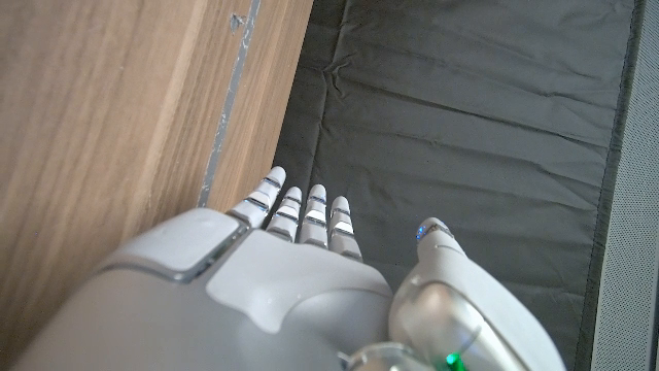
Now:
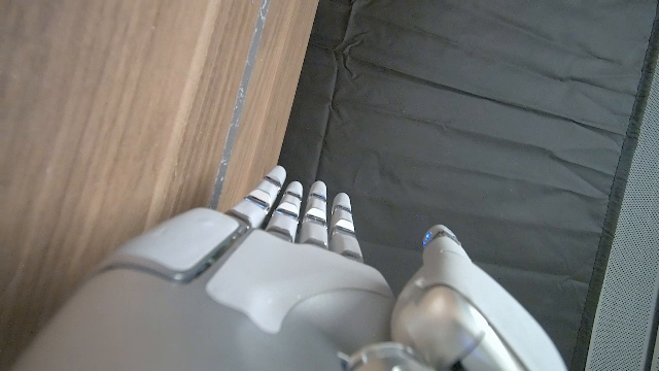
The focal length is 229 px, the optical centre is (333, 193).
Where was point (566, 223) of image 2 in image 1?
[558, 235]
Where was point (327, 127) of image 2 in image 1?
[318, 144]
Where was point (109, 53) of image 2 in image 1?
[72, 98]
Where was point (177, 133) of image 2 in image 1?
[151, 165]
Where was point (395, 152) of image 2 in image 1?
[386, 168]
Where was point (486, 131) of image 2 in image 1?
[474, 146]
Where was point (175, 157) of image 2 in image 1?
[149, 188]
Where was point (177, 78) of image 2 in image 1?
[150, 113]
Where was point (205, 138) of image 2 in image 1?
[183, 167]
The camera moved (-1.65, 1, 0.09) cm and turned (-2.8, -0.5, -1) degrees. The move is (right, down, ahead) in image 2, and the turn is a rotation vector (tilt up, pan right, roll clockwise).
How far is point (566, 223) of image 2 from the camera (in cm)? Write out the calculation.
Same point in image 1: (558, 235)
Lens distortion: small
Without the rotation = (558, 235) rotated by (2.8, 0.5, 1) degrees = (559, 228)
Parallax in x = 559 - 566 = -7 px, too small to triangulate
Depth: about 57.1 cm
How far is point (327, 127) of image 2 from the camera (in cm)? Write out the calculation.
Same point in image 1: (318, 144)
Lens distortion: small
Without the rotation = (318, 144) rotated by (2.8, 0.5, 1) degrees = (321, 132)
Parallax in x = 321 - 327 = -6 px, too small to triangulate
Depth: about 54.0 cm
